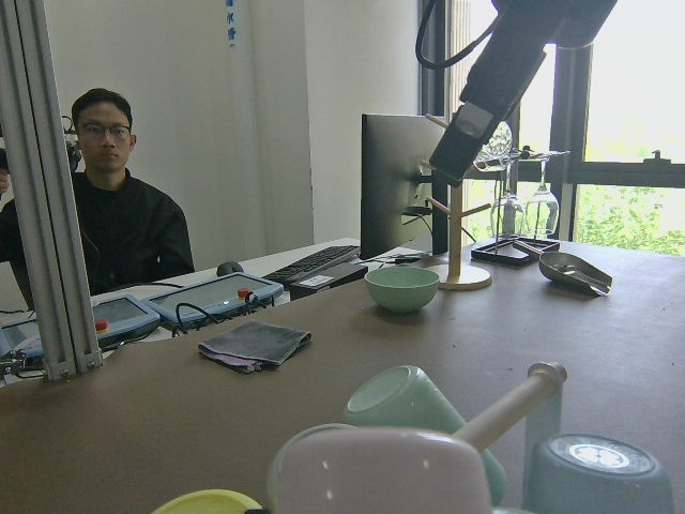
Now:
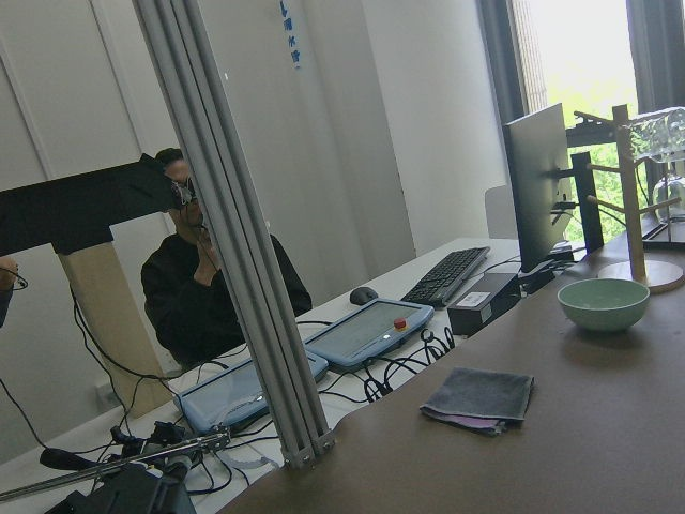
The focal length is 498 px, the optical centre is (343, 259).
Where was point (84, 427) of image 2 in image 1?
out of view
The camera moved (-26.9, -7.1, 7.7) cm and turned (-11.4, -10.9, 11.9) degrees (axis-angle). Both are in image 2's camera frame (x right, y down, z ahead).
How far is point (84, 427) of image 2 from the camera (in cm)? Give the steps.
Same point in image 1: out of view, so can't triangulate
Depth by eye ≈ 98.0 cm
